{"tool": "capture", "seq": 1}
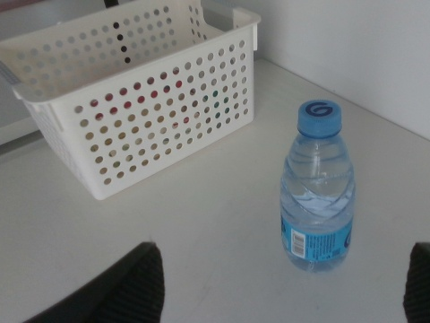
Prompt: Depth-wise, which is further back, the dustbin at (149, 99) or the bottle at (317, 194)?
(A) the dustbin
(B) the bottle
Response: A

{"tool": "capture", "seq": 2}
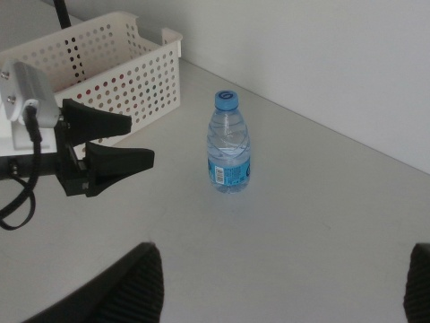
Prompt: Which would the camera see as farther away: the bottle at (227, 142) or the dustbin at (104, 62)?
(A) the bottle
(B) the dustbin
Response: B

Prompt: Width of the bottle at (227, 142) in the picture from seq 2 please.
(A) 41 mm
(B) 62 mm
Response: B

